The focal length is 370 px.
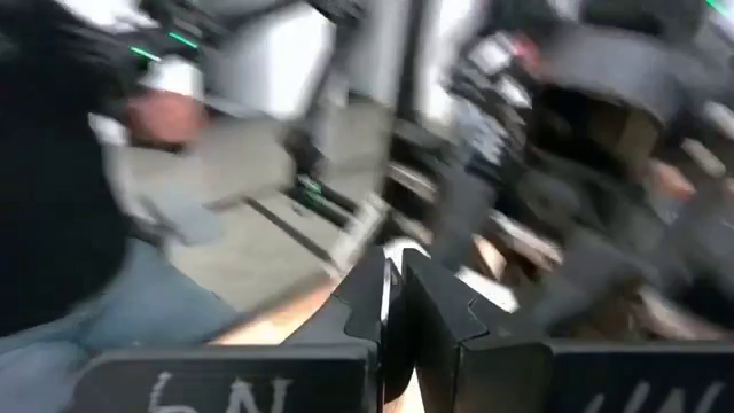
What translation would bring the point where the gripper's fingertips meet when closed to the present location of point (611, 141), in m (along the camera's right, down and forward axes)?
(0.086, -0.042, 0.035)

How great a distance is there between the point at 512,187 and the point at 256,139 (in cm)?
351.8

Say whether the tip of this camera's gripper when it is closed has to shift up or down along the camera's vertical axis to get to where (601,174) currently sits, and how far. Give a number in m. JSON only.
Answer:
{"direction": "up", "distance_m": 0.030}

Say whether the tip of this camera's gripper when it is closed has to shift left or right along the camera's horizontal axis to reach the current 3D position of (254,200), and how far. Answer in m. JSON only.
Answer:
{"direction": "left", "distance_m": 0.733}

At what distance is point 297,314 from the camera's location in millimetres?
528

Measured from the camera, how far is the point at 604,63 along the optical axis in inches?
5.36

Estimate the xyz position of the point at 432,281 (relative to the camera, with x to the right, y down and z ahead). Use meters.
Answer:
(0.015, 0.017, 0.083)

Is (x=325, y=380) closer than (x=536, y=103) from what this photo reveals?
Yes

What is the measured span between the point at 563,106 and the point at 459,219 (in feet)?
0.20

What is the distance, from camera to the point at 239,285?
1730 millimetres

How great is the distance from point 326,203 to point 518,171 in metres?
0.75

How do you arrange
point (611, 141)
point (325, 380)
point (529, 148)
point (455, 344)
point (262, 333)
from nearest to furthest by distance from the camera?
point (325, 380) → point (455, 344) → point (611, 141) → point (529, 148) → point (262, 333)

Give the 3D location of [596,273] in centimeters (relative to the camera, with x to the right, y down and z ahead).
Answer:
(8.6, 2.6, 13.6)

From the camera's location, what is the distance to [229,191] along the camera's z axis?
253.0 cm

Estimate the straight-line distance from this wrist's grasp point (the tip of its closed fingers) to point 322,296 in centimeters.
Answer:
47.9

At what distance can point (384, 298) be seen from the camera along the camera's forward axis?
0.243 feet

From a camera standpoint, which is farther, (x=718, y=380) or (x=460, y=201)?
(x=460, y=201)

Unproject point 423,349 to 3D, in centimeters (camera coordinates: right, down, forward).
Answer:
(1.3, 3.2, 8.1)

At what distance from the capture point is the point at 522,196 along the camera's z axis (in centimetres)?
16.9

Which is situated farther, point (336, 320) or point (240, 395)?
point (336, 320)

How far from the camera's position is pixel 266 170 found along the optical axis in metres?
2.88

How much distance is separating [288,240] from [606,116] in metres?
2.03

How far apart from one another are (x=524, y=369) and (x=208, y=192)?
2.66 meters

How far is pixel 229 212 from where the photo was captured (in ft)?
7.48

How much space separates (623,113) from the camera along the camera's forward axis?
13.4cm

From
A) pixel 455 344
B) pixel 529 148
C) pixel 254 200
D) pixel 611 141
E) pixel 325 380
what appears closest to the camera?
pixel 325 380

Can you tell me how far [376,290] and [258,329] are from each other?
47.1 cm
